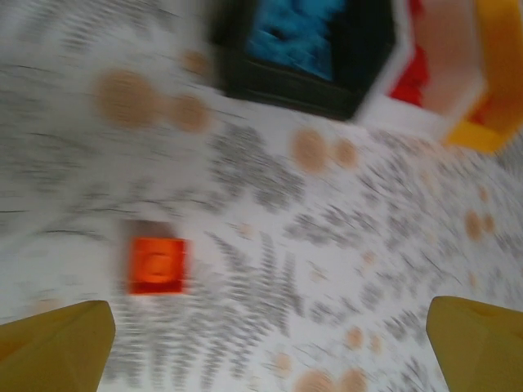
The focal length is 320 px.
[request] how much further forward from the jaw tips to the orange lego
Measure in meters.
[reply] 0.078 m
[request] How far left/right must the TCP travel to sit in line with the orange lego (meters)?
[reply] Left 0.063 m
